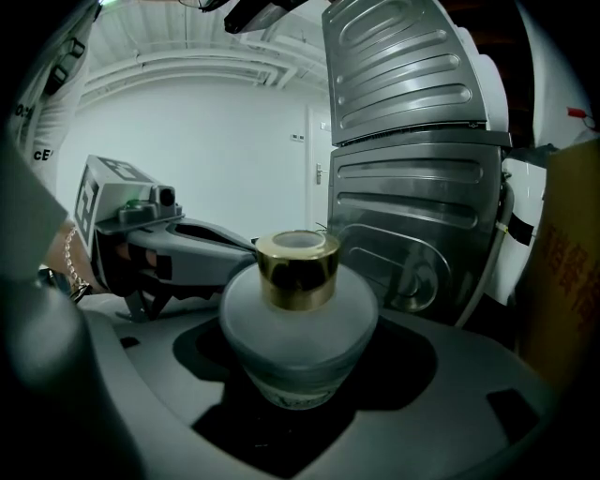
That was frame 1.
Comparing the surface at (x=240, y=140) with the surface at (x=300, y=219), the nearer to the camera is the surface at (x=240, y=140).
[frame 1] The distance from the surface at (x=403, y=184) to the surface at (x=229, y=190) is one hundred seventy-one centimetres.
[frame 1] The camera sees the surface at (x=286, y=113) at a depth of one hundred fifty-three centimetres.
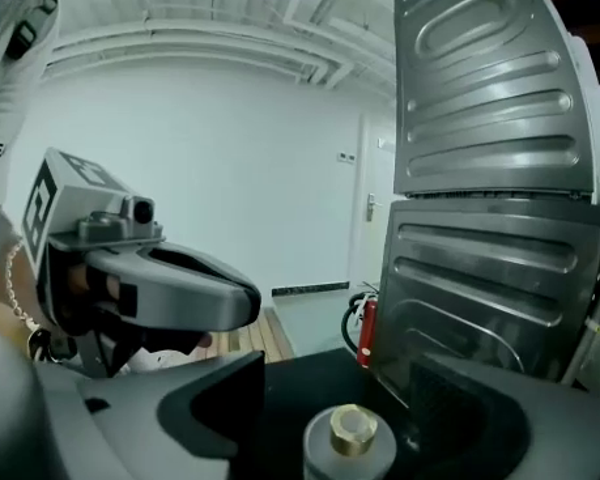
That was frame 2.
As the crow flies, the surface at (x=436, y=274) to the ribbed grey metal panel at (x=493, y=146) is thirty centimetres.
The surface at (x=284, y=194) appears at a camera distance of one hundred eighty-five centimetres.
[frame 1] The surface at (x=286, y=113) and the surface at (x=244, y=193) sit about one hundred twenty-three centimetres from each other.
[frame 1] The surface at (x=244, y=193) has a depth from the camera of one hundred sixty-three centimetres.
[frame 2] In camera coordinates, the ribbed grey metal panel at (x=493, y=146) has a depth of twenty-five centimetres.
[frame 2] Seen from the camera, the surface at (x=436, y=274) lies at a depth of thirty-eight centimetres.
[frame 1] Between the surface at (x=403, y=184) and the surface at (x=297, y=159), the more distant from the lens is the surface at (x=297, y=159).
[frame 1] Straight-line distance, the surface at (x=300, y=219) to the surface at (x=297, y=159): eighty-five centimetres.
